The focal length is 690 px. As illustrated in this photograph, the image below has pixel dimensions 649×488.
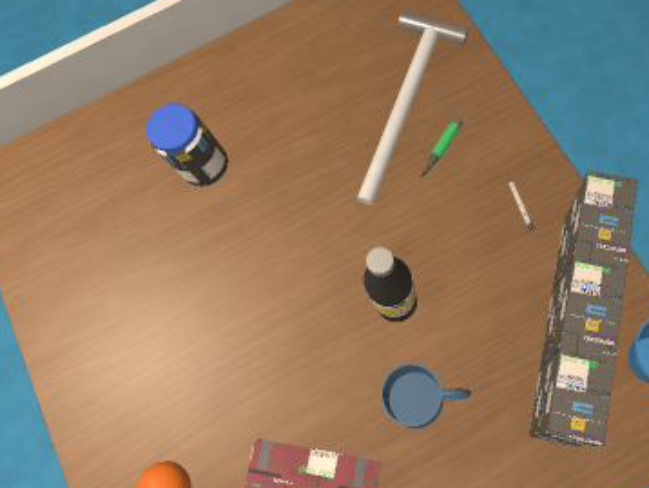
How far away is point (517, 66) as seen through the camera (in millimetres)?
1882

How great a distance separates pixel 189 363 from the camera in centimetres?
102.2

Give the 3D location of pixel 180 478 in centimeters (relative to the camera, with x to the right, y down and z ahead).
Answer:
(-18.0, 29.8, 93.3)

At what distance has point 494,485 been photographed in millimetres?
901

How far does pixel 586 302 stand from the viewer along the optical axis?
0.749m

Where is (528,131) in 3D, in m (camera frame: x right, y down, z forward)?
(0.312, -0.172, 1.026)

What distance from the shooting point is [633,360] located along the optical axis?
2.795ft

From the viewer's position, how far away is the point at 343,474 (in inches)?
35.78

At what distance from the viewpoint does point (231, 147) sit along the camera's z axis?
110.8 centimetres

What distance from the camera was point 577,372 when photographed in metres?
0.731

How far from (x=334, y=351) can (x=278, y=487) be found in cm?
18.9

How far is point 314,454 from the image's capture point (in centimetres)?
92.2

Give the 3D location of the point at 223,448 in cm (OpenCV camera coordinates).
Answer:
(-13.3, 27.7, 98.0)
